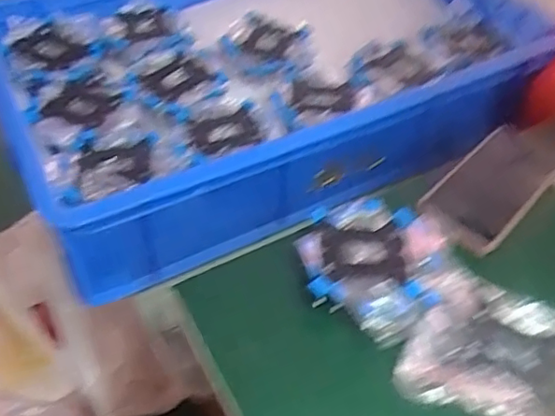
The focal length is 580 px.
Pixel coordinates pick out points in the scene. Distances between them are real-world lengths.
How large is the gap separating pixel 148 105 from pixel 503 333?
1.355ft

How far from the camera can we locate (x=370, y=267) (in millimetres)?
487

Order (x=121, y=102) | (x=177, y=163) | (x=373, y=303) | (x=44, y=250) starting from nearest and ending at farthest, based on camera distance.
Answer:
(x=373, y=303) < (x=177, y=163) < (x=121, y=102) < (x=44, y=250)

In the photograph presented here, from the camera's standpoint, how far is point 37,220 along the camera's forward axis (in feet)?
2.600

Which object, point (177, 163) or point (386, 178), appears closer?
point (177, 163)

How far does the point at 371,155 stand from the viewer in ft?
2.170

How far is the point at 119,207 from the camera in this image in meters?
0.482

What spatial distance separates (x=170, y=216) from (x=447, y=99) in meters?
0.345

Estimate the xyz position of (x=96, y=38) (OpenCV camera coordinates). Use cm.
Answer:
(-21.6, -20.2, 68.0)

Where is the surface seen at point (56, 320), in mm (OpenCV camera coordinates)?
(-313, 158, 836)

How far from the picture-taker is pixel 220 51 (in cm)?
70.3

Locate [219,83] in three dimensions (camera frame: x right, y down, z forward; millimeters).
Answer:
(-66, -141, 653)

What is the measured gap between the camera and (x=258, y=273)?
19.66 inches

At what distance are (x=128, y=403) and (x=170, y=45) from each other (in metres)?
0.467

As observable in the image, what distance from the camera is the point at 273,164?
1.832 ft

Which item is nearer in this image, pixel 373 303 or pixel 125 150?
pixel 373 303

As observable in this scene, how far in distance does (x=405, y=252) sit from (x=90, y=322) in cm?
50.8

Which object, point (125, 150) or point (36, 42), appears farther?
point (36, 42)

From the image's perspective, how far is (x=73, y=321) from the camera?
83.1cm

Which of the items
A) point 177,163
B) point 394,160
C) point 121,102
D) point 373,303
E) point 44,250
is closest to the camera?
point 373,303

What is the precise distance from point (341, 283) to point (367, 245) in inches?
1.83

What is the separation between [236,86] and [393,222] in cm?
25.2

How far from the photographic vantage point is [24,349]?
0.848 metres
